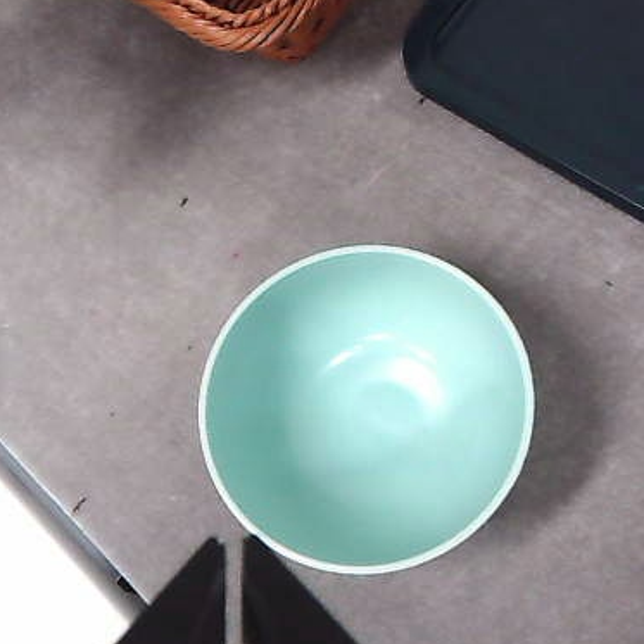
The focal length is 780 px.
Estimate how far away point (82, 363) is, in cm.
39.0
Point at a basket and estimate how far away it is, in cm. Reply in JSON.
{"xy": [275, 11], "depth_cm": 32.1}
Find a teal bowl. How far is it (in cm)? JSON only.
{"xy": [366, 385], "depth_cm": 33.4}
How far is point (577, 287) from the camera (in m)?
0.314
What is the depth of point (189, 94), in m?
0.406
